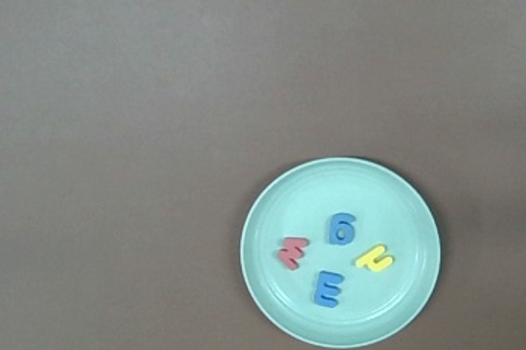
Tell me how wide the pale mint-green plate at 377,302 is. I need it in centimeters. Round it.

20

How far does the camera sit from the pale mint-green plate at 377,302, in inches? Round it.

24

